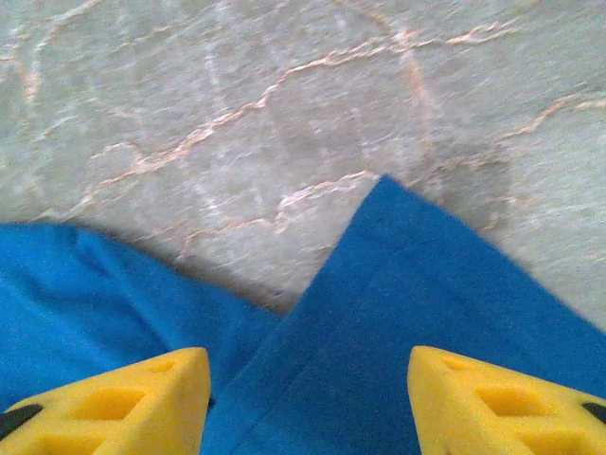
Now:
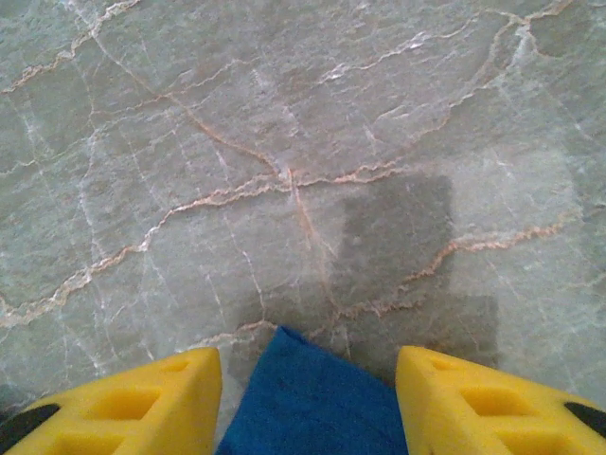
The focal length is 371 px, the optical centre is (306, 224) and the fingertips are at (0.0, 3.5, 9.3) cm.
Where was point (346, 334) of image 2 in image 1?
[441, 185]
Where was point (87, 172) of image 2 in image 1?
[215, 35]
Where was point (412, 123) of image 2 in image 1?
out of view
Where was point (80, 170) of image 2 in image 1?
[208, 33]
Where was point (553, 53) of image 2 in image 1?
out of view
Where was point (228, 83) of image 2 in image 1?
out of view
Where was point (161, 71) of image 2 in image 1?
out of view
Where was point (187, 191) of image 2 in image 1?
[306, 53]
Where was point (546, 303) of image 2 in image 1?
out of view
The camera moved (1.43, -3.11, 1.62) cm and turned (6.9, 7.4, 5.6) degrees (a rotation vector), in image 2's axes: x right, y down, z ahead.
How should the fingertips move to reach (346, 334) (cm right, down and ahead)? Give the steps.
In image 1: (441, 185)
Lens distortion: small
Without the rotation = (441, 185) rotated by (-6.9, -7.4, -5.6) degrees = (386, 220)
Parallax in y = 220 - 334 = -114 px
Pixels from centre = 220 - 224 = -4 px
Depth = (focal length × move down - pixels from centre × move ahead) / parallax = (371 × (-3.11) - (-4) × 1.62) / (-114) = (-1153.81 - (-6.48)) / (-114) = -1147.33 / (-114) = 10.1 cm
Right of the camera = (x - centre x) × depth / focal length = (346 - 306) × 10.1 / 371 = 1.1 cm
Down from the camera = (y - centre y) × depth / focal length = (334 - 224) × 10.1 / 371 = 3.0 cm
Offset = (right, down, depth) - fingertips = (1.1, 3.0, 10.1) - (0.0, 3.5, 9.3) = (1.1, -0.5, 0.8) cm
Between the fingers? maybe
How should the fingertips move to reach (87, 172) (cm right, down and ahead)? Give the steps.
In image 1: (215, 35)
Lens distortion: small
Without the rotation = (215, 35) rotated by (-6.9, -7.4, -5.6) degrees = (152, 93)
Parallax in y = 93 - 172 = -79 px
Pixels from centre = 93 - 224 = -131 px
Depth = (focal length × move down - pixels from centre × move ahead) / parallax = (371 × (-3.11) - (-131) × 1.62) / (-79) = (-1153.81 - (-212.22)) / (-79) = -941.59 / (-79) = 11.9 cm
Right of the camera = (x - centre x) × depth / focal length = (87 - 306) × 11.9 / 371 = -7.0 cm
Down from the camera = (y - centre y) × depth / focal length = (172 - 224) × 11.9 / 371 = -1.7 cm
Offset = (right, down, depth) - fingertips = (-7.0, -1.7, 11.9) - (0.0, 3.5, 9.3) = (-7.0, -5.2, 2.6) cm
Between the fingers? no
